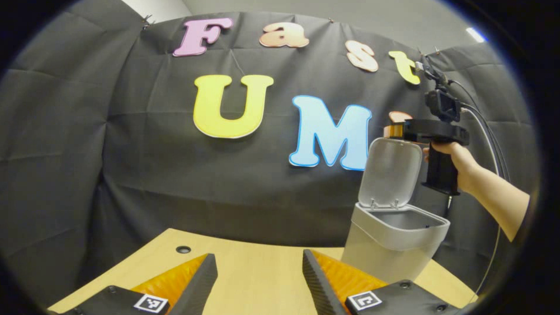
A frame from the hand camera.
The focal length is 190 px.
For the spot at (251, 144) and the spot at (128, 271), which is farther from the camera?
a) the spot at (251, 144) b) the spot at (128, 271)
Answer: a)
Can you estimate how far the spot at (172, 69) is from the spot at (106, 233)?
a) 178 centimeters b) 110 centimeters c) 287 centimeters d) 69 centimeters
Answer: b)
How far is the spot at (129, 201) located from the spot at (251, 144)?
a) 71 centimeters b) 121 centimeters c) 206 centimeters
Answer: a)
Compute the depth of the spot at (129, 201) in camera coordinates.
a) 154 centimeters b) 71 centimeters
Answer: b)
